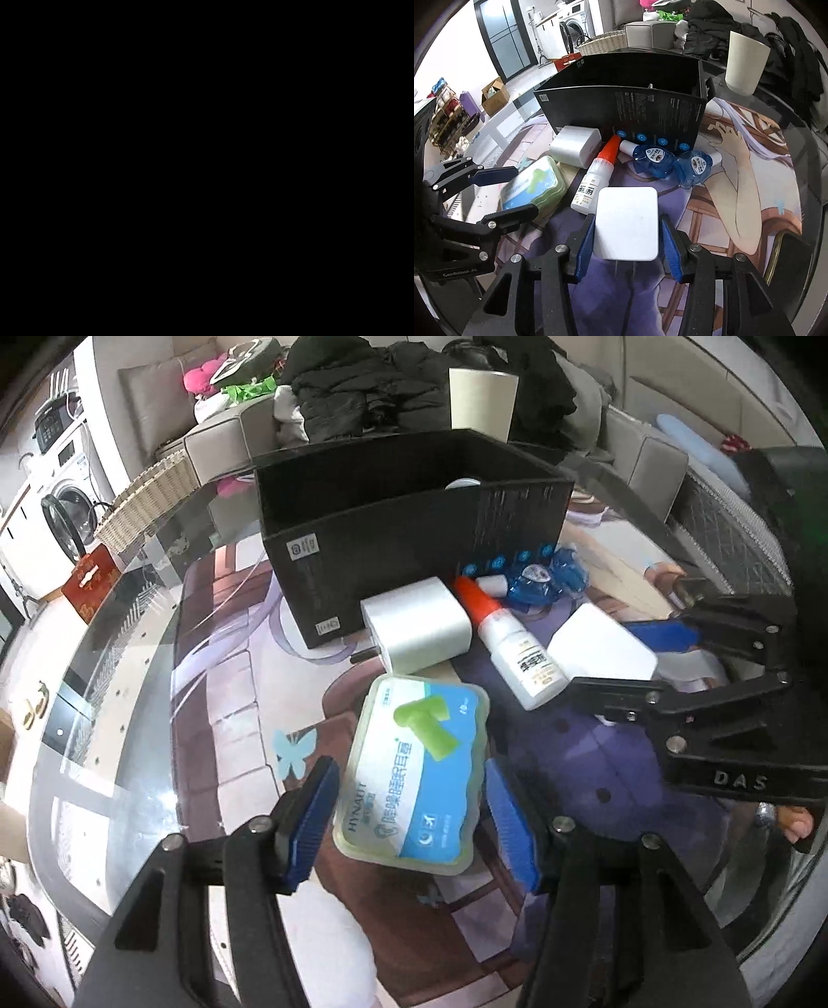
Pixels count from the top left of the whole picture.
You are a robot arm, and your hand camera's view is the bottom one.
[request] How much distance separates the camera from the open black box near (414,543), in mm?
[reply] 144 mm.
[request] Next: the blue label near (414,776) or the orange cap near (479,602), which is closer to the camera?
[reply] Pretty sure it's the blue label.
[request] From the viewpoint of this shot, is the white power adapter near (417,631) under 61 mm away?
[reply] No
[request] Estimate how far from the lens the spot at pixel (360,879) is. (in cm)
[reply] 11.0 cm from the camera.
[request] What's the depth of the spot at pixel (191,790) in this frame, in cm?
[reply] 12.7 cm.
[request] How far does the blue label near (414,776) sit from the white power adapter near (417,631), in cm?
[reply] I get 6.4 cm.
